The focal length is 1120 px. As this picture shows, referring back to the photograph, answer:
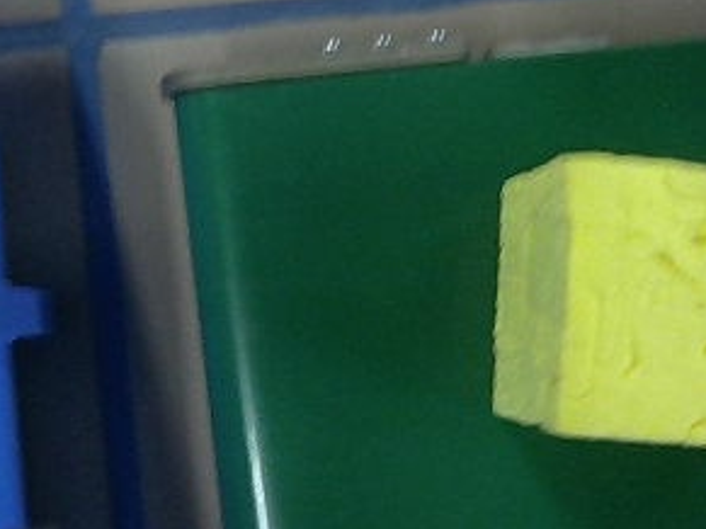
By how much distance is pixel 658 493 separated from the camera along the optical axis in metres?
0.303

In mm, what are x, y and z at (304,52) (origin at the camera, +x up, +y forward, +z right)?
(70, 367, -16)

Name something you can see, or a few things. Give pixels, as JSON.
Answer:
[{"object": "yellow block", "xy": [678, 304]}]

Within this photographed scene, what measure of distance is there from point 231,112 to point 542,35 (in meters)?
0.125

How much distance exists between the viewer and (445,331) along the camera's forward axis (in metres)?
0.300

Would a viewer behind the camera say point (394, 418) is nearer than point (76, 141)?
Yes

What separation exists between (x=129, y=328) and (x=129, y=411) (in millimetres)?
26

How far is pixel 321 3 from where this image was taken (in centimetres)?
36.7

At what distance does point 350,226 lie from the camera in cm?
29.9

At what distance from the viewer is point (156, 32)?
365 millimetres

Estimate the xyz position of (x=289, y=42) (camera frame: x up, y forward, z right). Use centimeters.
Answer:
(7.4, 36.7, -2.1)

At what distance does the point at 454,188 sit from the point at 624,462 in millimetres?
84

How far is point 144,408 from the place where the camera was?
364 millimetres

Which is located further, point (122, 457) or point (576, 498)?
point (122, 457)

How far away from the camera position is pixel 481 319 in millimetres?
301

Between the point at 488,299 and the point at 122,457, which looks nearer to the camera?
the point at 488,299

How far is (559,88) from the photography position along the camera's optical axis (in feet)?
0.991

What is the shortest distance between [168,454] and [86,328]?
0.048 meters
